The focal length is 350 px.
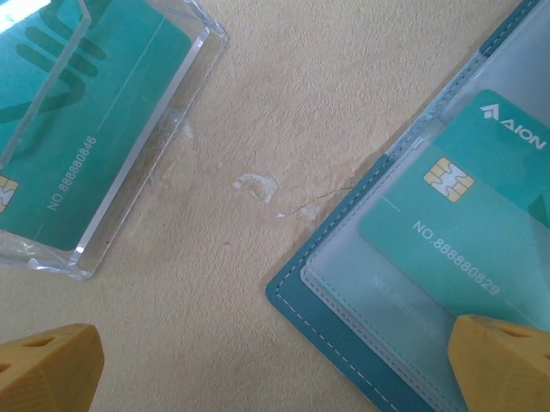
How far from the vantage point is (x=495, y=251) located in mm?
95

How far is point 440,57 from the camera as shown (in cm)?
11.5

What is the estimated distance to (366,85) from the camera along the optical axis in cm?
11.9

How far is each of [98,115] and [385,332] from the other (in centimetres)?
11.1

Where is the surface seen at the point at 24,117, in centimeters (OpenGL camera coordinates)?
(-7.5, 2.7, -10.3)

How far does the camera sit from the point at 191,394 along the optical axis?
11.4 centimetres

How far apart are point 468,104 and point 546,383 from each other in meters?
0.073

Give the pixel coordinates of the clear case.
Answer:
(156, 145)

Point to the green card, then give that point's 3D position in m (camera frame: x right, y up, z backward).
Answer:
(463,227), at (0.052, -0.006, -0.097)

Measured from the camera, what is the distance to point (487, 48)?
0.112 m

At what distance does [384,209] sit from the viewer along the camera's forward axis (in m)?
0.104

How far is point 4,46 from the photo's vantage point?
9.8 centimetres

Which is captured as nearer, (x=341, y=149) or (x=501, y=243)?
(x=501, y=243)

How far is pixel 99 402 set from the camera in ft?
0.393

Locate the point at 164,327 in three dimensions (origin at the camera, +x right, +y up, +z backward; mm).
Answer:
(-38, -42, -120)

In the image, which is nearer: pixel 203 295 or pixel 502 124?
pixel 502 124

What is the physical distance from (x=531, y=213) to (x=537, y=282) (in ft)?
0.059

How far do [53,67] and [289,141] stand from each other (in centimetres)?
7.6
